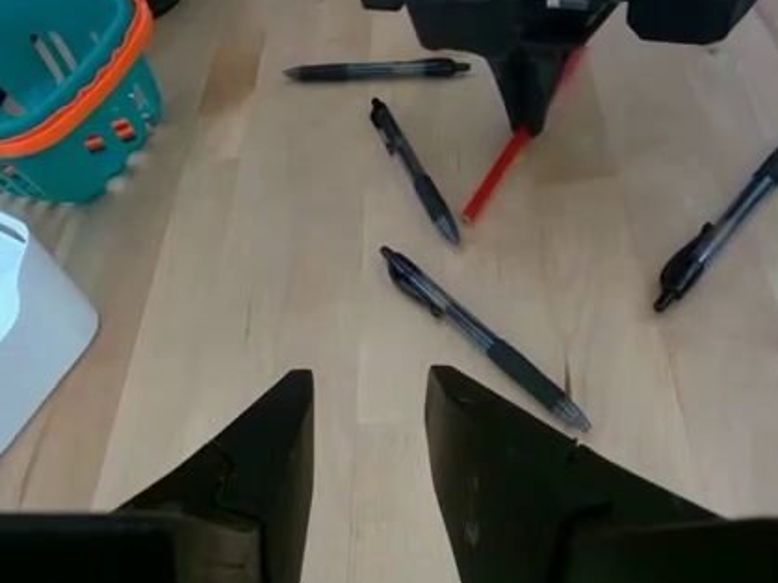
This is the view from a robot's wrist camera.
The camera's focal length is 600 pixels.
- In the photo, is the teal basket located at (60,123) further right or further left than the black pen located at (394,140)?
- left
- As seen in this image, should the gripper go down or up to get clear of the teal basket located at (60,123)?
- down
